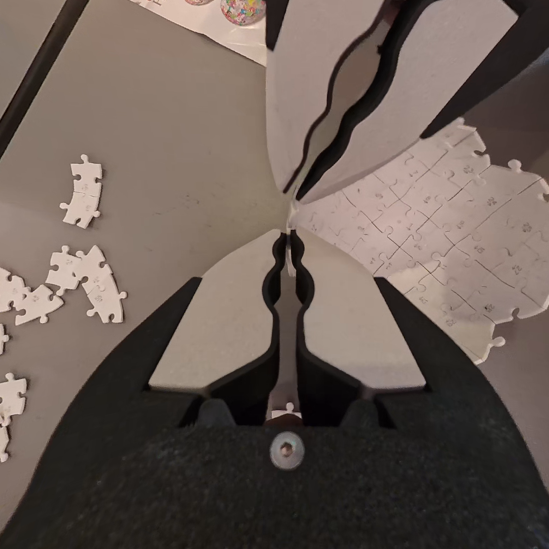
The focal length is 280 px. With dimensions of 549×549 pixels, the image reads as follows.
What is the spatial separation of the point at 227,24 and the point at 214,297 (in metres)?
0.284

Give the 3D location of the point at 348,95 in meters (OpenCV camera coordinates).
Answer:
(0.063, -0.152, 0.223)

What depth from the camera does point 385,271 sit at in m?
0.199

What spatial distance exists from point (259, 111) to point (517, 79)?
0.207 metres

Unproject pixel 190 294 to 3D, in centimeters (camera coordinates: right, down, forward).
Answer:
(-2.5, 0.5, 9.1)

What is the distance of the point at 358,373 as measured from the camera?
0.067 metres

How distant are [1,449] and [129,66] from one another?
1.119 feet

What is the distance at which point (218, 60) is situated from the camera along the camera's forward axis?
0.245m

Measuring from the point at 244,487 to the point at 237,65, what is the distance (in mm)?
295

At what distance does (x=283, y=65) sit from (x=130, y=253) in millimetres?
206

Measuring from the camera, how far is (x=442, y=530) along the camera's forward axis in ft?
0.139

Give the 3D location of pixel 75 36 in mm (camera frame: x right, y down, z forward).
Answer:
(-193, -234, 271)

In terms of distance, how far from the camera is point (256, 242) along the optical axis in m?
0.114

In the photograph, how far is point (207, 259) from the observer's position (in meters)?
0.235

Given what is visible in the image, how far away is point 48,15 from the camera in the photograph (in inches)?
10.96

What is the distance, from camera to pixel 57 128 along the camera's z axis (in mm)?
267

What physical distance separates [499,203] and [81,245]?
12.23 inches

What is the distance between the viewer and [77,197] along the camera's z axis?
25.6 centimetres
